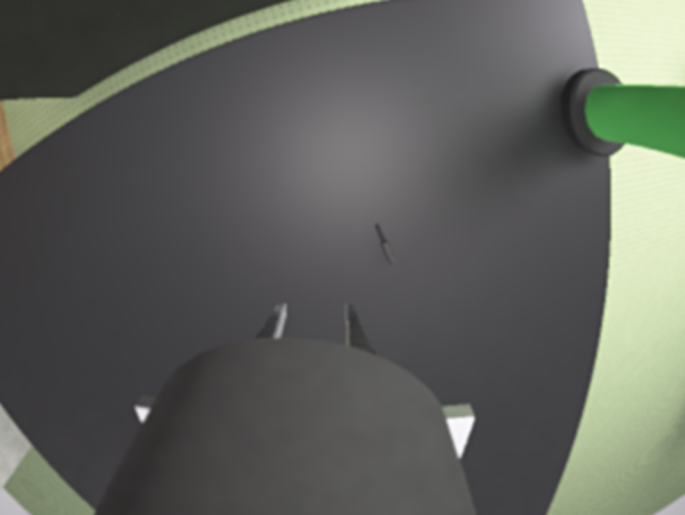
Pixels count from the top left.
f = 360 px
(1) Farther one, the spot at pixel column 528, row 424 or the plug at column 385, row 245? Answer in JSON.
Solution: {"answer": "spot at pixel column 528, row 424"}
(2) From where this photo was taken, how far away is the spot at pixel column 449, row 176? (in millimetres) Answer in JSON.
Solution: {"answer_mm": 310}
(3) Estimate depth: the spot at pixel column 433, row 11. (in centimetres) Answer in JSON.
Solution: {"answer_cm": 25}
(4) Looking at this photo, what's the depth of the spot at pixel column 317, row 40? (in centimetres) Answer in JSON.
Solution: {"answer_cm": 27}
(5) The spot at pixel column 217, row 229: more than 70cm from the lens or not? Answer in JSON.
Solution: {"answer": false}
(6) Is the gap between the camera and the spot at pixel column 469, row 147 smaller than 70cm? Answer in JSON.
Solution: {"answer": true}
